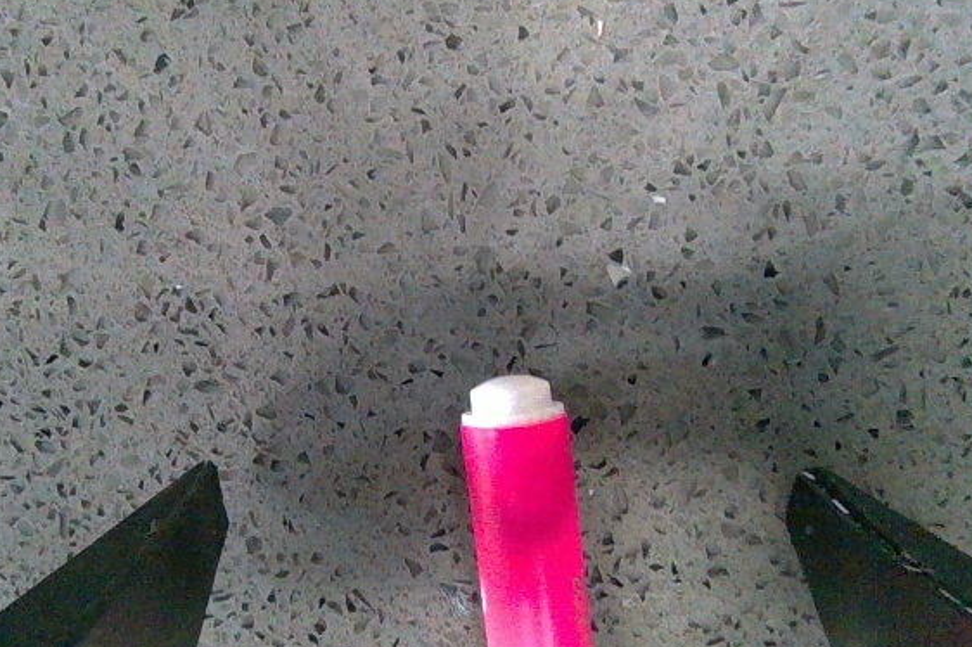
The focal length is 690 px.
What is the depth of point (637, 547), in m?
0.103
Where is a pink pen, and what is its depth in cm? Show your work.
Position in the image: (531, 583)
Edge pixels: (478, 565), (583, 553)
Apparent span = sqrt((583 - 478)**2 + (565 - 553)**2) = 106 px
Actual span ~ 1.5 cm
Distance = focal length * actual span / apparent span = 690 * 1.5 / 106 = 9.8 cm
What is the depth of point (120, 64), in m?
0.113
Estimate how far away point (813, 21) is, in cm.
10.3
